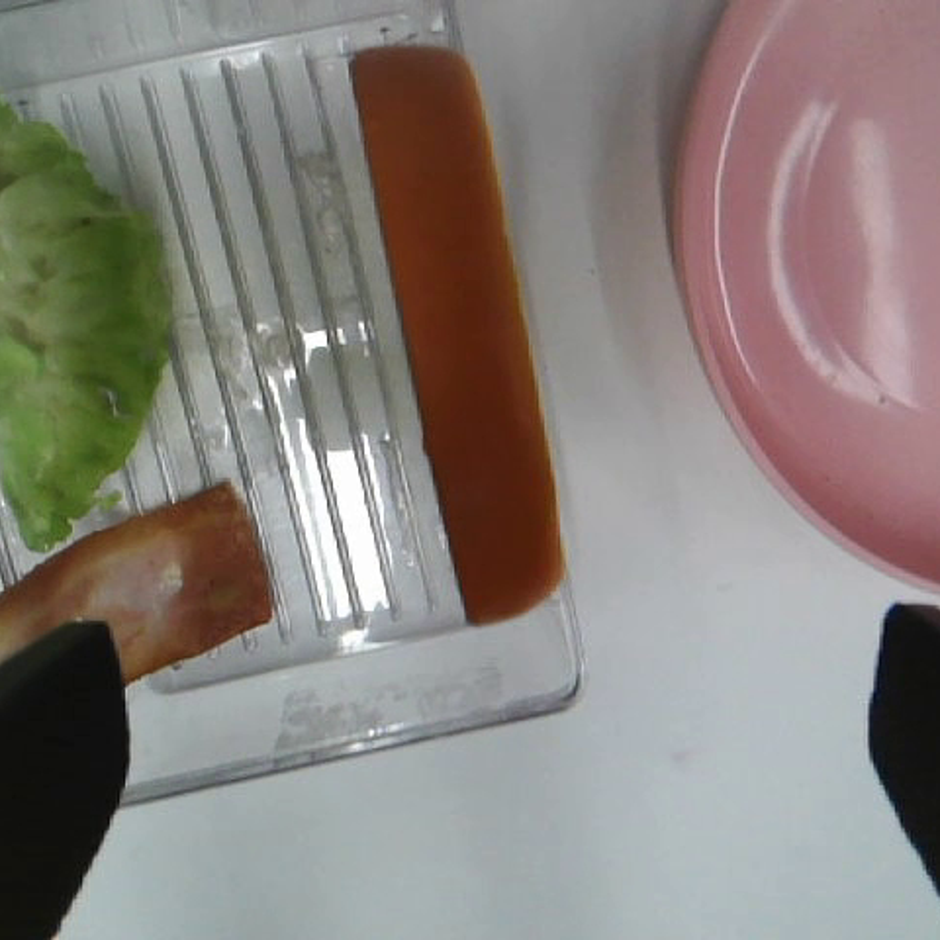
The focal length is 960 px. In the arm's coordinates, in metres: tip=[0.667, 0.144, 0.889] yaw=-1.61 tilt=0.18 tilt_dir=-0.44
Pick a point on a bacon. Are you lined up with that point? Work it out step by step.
Bacon: at (138, 586)
Going straight down, the gripper lands at: (474, 585)
Gap right in the image ~ -0.086 m
Gap up in the image ~ -0.044 m
Image right, in the arm's axes = (cos(yaw), sin(yaw)) = (cos(-1.61), sin(-1.61)) = (-0.039, -0.999)
Image up, in the arm's axes = (-sin(yaw), cos(yaw)) = (0.999, -0.039)
Move = gap right * image right + gap up * image up = -0.086 * (-0.039, -0.999) + (-0.044) * (0.999, -0.039) = (-0.041, 0.088) m
Goal = tip + move = (0.667, 0.144) + (-0.041, 0.088) = (0.626, 0.232) m
Length of the move = sqrt((-0.041)**2 + 0.088**2) = 0.097 m
Lined up (within 0.02 m)? 0.097 >= 0.02, so no
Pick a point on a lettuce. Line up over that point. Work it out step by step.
Lettuce: at (30, 296)
Going straight down, the gripper lands at: (474, 585)
Gap right in the image ~ -0.106 m
Gap up in the image ~ 0.037 m
Image right, in the arm's axes = (cos(yaw), sin(yaw)) = (cos(-1.61), sin(-1.61)) = (-0.039, -0.999)
Image up, in the arm's axes = (-sin(yaw), cos(yaw)) = (0.999, -0.039)
Move = gap right * image right + gap up * image up = -0.106 * (-0.039, -0.999) + 0.037 * (0.999, -0.039) = (0.041, 0.104) m
Goal = tip + move = (0.667, 0.144) + (0.041, 0.104) = (0.708, 0.248) m
Length of the move = sqrt(0.041**2 + 0.104**2) = 0.112 m
Lined up already (within 0.02 m)? 0.112 >= 0.02, so no
